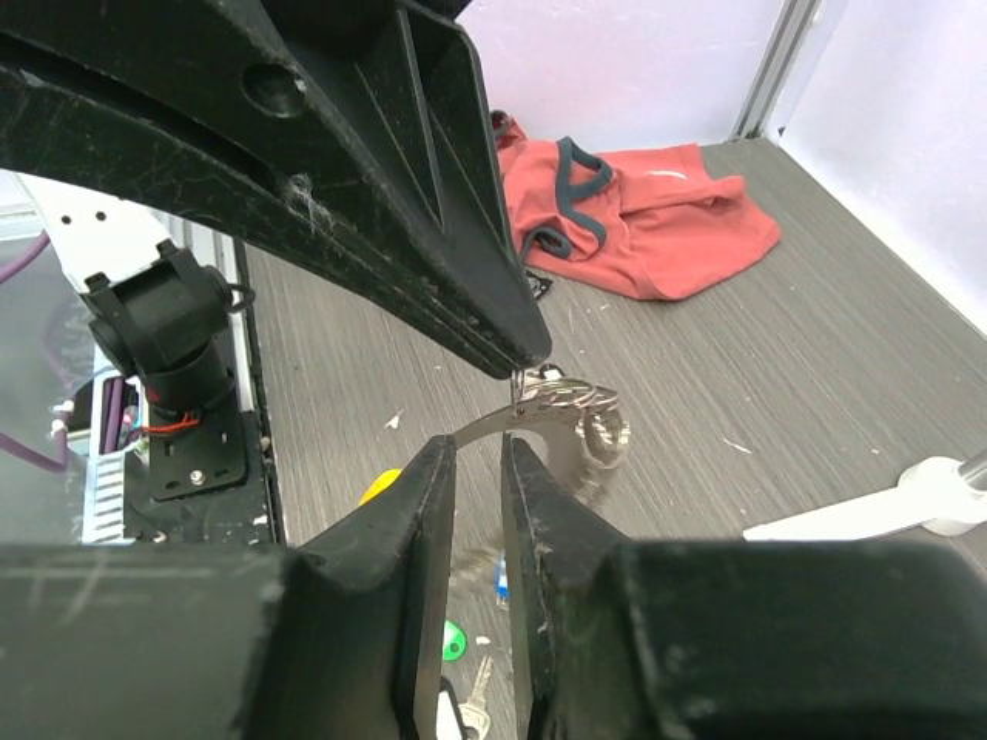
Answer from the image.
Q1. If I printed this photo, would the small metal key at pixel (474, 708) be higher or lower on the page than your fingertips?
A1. lower

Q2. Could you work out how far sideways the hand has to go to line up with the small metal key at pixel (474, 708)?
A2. 0.2 in to the left

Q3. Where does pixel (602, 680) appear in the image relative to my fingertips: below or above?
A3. below

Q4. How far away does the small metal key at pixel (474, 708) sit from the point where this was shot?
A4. 14.9 in

